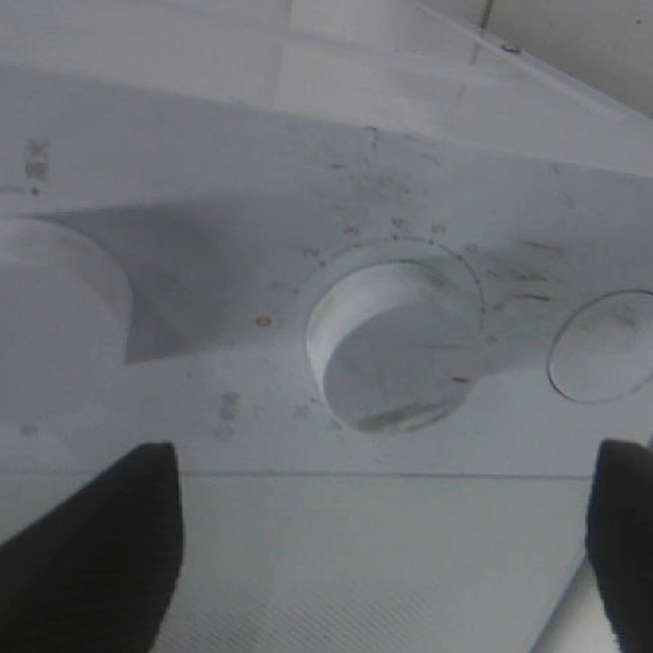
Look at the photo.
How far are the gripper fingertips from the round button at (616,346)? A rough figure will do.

0.09 m

